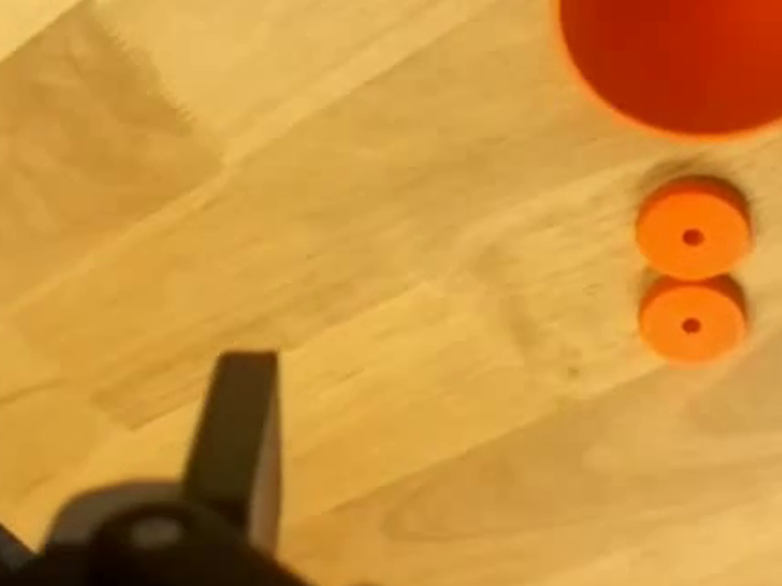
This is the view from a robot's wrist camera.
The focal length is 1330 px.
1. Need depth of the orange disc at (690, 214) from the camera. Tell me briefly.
Seen from the camera, the orange disc at (690, 214) lies at a depth of 44 centimetres.
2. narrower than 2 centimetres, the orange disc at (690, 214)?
no
